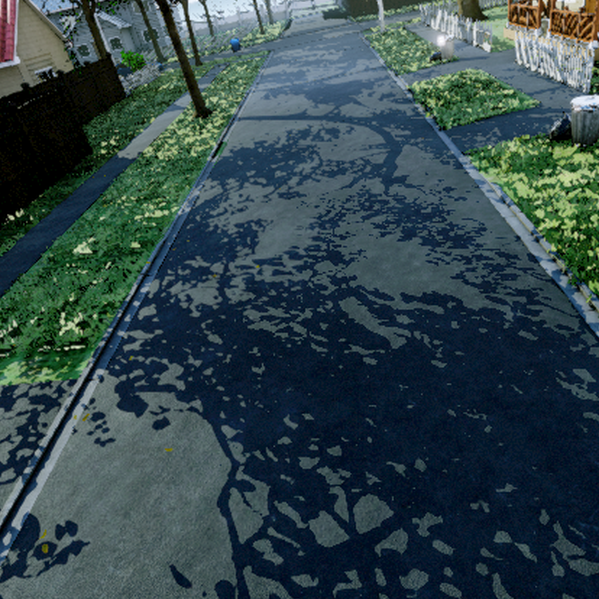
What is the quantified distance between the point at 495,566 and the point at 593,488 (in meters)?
1.17

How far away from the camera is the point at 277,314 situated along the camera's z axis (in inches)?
280

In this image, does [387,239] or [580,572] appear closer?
[580,572]

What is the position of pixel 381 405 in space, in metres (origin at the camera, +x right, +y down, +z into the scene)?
(0.94, 1.20, 5.28)

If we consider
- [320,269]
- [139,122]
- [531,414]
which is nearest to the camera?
[531,414]

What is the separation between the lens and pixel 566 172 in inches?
336

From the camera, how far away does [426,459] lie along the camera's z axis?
4631mm

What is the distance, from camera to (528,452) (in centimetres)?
446

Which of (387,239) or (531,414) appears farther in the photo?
(387,239)

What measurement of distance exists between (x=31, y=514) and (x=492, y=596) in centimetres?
462

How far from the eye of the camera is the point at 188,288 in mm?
8311

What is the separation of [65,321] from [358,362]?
530 cm

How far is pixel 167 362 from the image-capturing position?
6.73 m

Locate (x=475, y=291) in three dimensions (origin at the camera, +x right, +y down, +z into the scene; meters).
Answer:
(2.54, -0.13, 6.60)

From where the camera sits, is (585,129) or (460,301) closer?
(460,301)

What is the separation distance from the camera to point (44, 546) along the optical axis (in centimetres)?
477

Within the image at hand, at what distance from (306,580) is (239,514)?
3.04 feet

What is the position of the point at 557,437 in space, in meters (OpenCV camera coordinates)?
(2.54, 1.34, 4.52)

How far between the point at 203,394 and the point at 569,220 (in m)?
6.40

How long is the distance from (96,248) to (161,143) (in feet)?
26.8

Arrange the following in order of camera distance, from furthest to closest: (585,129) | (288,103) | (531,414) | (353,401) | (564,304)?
(288,103) → (585,129) → (564,304) → (353,401) → (531,414)

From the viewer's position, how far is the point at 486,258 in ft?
23.6

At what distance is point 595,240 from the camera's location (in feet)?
22.9
